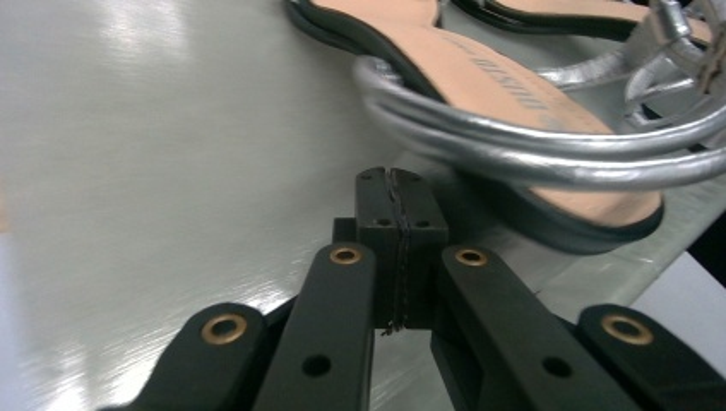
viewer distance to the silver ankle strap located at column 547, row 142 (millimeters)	90
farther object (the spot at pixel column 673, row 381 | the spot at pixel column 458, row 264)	spot at pixel column 458, row 264
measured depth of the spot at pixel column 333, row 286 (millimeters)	65
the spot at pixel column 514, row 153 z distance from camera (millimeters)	91
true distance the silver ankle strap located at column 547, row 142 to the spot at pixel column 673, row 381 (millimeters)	57
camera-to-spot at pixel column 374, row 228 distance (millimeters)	82
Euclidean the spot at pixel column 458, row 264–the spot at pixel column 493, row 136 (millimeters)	37
